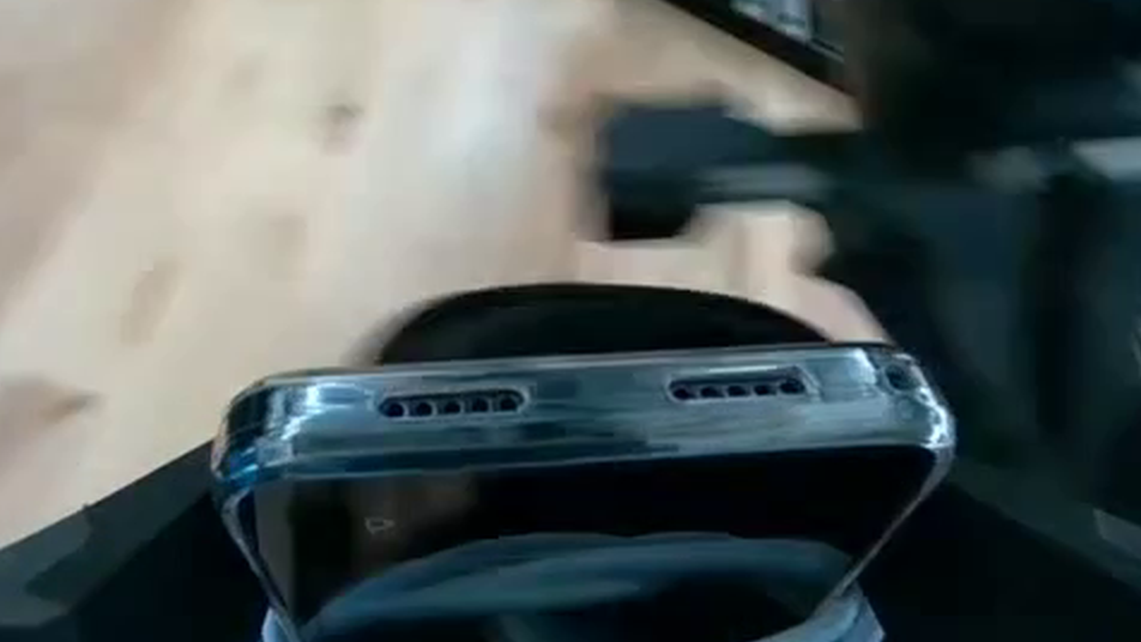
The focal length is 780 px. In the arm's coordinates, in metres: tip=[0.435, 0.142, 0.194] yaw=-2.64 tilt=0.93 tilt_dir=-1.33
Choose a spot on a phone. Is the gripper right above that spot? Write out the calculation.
Phone: pixel (569, 463)
Going straight down, the gripper lands at: (341, 640)
Gap right in the image ≈ -0.017 m (as if seen from straight overhead; perspective puts the point's pixel right of the landing spot)
Gap up in the image ≈ -0.015 m (as if seen from straight overhead; perspective puts the point's pixel above the landing spot)
Image right, in the arm's axes = (cos(yaw), sin(yaw)) = (cos(-2.64), sin(-2.64)) = (-0.877, -0.481)
Image up, in the arm's axes = (-sin(yaw), cos(yaw)) = (0.481, -0.877)
Move = gap right × image right + gap up × image up = -0.017 × (-0.877, -0.481) + (-0.015) × (0.481, -0.877) = (0.008, 0.021) m
Target = tip + move = (0.435, 0.142) + (0.008, 0.021) = (0.443, 0.163) m
Distance to move = √(0.008² + 0.021²) = 0.022 m
Lined up (within 0.02 m)? 0.022 ≥ 0.02, so no
